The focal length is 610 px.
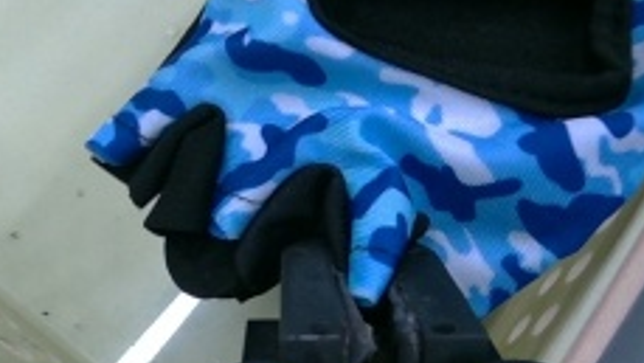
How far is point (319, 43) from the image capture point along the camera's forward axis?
0.090 meters

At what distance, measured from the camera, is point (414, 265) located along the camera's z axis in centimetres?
8.9

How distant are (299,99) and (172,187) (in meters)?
0.023

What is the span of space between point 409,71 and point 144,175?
4.3cm

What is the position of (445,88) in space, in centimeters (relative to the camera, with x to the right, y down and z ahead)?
(1.8, -1.3, 9.0)

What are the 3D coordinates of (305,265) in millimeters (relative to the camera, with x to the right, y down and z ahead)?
(-2, 12, 85)

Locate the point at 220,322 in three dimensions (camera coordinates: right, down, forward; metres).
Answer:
(-0.029, 0.040, 0.169)

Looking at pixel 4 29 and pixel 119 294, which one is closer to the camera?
pixel 119 294

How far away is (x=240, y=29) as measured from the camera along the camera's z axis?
0.094 metres

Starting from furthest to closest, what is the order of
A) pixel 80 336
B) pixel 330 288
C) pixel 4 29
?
pixel 4 29, pixel 80 336, pixel 330 288

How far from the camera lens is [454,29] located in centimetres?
9.8

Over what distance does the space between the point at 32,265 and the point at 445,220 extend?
0.434 feet

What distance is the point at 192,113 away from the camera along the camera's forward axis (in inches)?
3.69

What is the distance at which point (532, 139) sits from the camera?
0.088 meters

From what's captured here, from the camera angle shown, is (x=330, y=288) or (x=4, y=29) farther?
(x=4, y=29)

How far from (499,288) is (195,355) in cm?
10.0

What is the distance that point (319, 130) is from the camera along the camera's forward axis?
0.088 m

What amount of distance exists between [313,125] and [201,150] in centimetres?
1.7

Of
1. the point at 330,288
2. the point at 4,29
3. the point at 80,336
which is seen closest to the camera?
the point at 330,288

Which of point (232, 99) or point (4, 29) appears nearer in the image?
point (232, 99)

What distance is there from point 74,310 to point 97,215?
29 mm

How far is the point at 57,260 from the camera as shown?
0.573 ft

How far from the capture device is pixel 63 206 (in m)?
0.181
